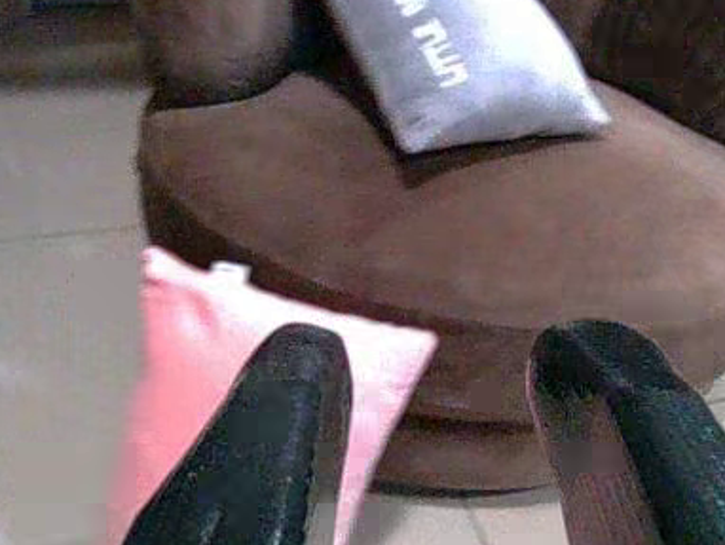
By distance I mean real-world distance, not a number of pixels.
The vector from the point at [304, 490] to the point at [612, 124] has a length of 36.1 inches.
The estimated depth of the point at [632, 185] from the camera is 32.2 inches.
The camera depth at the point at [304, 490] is 2.6 inches.
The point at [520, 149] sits 31.9 inches from the camera.
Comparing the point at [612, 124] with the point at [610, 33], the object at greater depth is the point at [610, 33].
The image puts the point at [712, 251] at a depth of 30.8 inches.
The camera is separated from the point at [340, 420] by 3.7 inches.
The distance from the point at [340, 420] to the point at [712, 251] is 30.6 inches.
